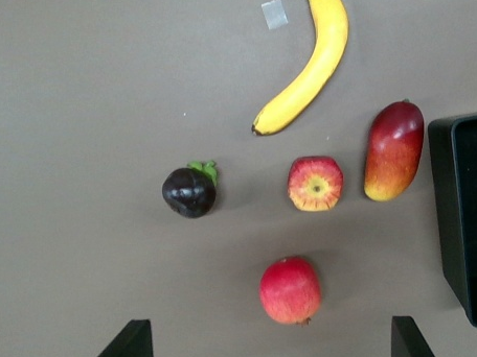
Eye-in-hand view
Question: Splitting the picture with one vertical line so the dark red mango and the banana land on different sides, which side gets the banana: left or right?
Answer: Left.

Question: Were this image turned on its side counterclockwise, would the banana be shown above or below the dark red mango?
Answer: Below.

